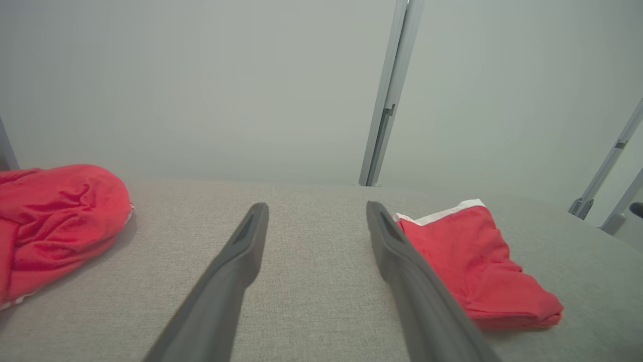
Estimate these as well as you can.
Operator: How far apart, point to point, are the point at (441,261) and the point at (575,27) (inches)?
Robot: Roughly 37.5 inches in a straight line.
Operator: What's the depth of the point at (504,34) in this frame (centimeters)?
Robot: 67.6 centimeters.
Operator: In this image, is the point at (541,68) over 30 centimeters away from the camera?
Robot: Yes
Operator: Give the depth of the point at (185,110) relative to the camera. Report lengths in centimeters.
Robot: Roughly 62.7 centimeters from the viewpoint.
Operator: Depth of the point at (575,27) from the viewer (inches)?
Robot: The point at (575,27) sits about 26.9 inches away.
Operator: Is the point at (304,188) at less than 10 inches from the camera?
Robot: No
